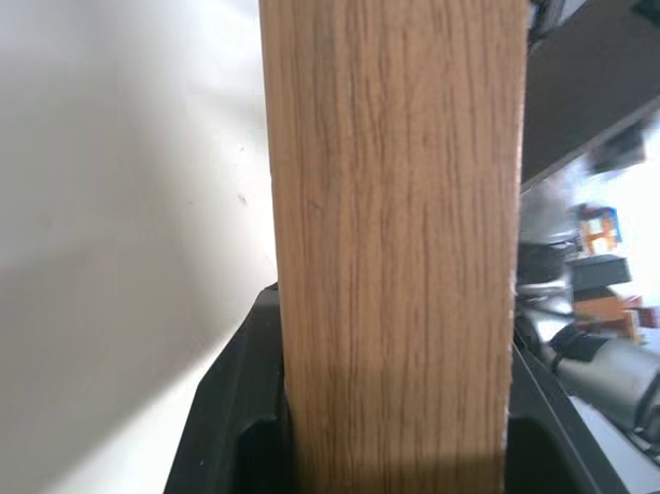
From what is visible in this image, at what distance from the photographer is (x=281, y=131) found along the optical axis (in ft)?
0.168

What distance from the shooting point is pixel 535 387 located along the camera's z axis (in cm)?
6.2

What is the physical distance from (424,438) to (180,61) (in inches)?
7.94

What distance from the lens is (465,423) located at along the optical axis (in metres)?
0.054

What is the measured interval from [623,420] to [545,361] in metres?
0.068

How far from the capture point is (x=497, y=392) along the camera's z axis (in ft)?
0.176

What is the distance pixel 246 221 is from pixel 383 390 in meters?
0.186

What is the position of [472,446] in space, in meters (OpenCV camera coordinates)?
(0.019, 0.026, 0.055)

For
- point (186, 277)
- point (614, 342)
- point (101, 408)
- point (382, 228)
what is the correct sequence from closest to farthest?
point (382, 228) < point (101, 408) < point (186, 277) < point (614, 342)

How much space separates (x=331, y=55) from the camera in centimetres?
5.0

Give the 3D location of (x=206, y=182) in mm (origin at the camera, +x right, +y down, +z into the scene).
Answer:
(-59, -31, 203)

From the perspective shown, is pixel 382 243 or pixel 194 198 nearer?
pixel 382 243

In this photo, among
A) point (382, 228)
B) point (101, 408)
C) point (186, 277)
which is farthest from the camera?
point (186, 277)

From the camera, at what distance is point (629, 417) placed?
1.056 ft

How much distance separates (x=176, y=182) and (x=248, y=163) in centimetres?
6.8

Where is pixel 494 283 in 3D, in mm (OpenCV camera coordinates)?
(20, 5, 52)

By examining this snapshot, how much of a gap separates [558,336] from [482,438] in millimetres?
371

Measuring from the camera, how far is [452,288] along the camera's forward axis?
0.171ft

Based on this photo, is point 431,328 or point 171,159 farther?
point 171,159

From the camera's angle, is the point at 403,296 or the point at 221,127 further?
the point at 221,127

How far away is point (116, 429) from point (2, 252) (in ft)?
0.203

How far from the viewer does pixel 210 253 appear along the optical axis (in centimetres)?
19.4

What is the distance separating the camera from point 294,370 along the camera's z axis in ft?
0.182
